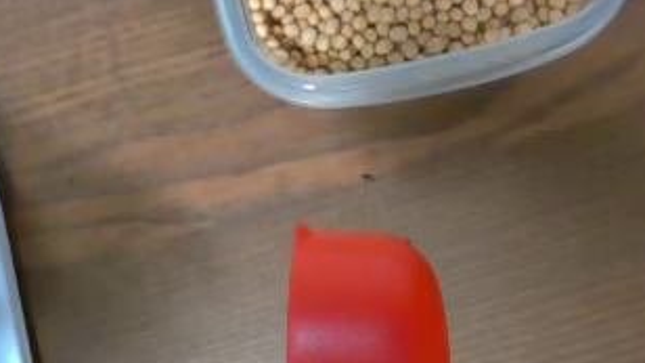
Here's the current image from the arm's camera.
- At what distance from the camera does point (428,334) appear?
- 11.0 centimeters, roughly.
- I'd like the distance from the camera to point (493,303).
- About 31.5 centimeters.
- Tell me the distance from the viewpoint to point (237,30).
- Maybe 26.9 centimeters.
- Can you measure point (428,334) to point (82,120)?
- Best guess: 27.3 centimeters.
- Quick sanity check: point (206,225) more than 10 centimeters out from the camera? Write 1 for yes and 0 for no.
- 1
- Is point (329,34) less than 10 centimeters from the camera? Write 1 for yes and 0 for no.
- 0
